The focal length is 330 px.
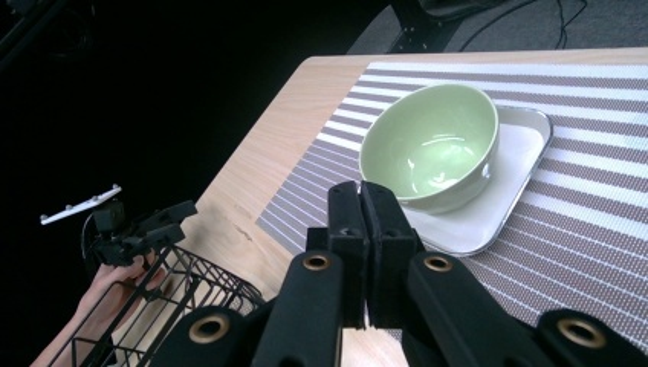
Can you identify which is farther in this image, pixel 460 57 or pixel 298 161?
pixel 298 161

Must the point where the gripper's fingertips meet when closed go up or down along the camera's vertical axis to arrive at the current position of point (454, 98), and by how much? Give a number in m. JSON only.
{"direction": "up", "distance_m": 0.083}

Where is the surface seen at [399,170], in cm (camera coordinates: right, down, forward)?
(7.6, -1.3, 33.4)

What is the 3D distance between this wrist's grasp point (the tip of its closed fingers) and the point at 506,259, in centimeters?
20.4

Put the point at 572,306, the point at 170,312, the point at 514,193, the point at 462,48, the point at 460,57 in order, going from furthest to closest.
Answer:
the point at 462,48 → the point at 170,312 → the point at 460,57 → the point at 514,193 → the point at 572,306

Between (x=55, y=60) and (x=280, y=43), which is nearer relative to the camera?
(x=55, y=60)

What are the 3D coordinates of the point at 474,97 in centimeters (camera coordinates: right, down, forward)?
(12.8, -7.3, 28.1)

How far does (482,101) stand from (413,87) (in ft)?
0.534

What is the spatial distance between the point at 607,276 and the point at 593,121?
0.132 m

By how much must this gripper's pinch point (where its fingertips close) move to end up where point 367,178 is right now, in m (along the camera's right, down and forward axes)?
(0.030, -0.011, 0.186)

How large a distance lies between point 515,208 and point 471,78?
175 mm

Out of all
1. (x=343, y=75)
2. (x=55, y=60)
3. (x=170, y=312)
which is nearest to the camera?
(x=170, y=312)

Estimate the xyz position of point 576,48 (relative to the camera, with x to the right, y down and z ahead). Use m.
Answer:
(0.855, -0.456, 1.113)

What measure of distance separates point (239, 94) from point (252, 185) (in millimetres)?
793

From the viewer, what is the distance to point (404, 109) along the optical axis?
32.7cm

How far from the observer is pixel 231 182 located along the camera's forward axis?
57.2 cm

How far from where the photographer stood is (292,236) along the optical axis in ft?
1.353

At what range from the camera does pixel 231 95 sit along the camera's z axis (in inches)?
47.20

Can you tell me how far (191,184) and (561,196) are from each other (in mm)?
1137

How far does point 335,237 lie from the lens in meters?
0.077

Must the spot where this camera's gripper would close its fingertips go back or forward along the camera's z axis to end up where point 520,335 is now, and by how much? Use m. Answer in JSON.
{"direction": "back", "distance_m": 0.062}

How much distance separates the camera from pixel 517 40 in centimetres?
127.6

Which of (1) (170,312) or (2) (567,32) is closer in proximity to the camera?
(1) (170,312)

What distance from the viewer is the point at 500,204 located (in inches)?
11.05

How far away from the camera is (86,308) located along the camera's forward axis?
423 mm

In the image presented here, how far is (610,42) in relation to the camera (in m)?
1.054

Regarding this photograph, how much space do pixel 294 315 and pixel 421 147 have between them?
308mm
